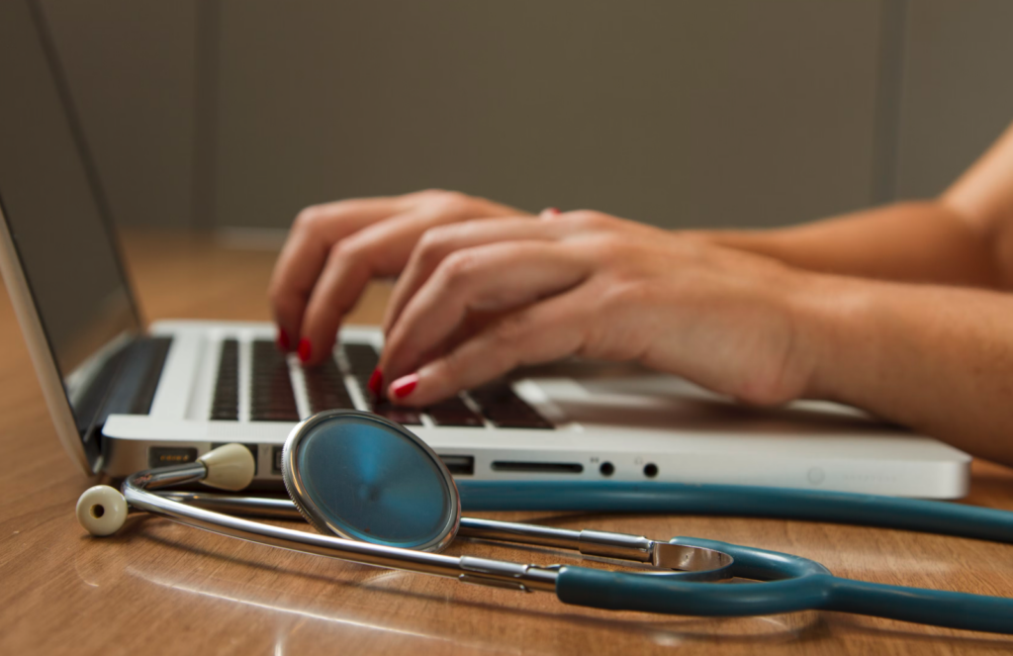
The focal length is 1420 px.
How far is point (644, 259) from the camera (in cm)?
43.5
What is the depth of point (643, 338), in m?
0.421
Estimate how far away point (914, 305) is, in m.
0.427
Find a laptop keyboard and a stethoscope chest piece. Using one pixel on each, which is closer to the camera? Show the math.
Laptop keyboard: pixel (338, 394), depth ≈ 43.9 cm
Stethoscope chest piece: pixel (371, 481), depth ≈ 31.3 cm
Compare the depths: 31.3 < 43.9
Closer: stethoscope chest piece
